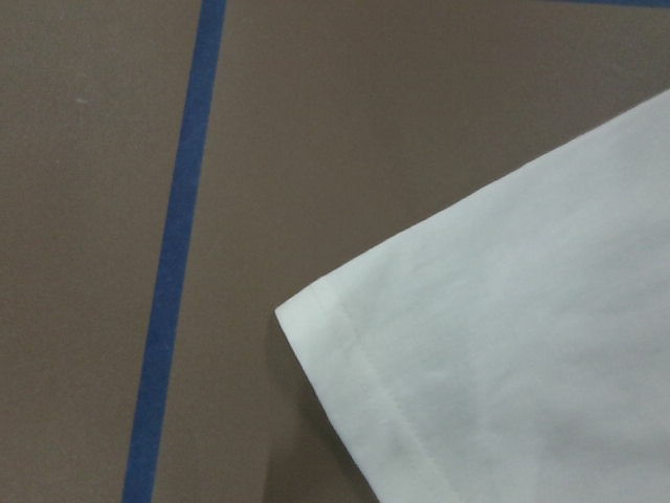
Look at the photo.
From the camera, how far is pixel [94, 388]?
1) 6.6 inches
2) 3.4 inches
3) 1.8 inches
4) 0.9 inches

1

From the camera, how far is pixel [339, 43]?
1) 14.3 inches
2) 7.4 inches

2

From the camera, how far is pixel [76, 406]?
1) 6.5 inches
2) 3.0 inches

1

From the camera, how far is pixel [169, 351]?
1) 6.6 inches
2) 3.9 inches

1

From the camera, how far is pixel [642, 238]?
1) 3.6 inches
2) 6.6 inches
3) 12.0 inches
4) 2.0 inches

2

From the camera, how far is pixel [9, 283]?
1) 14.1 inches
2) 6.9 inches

2

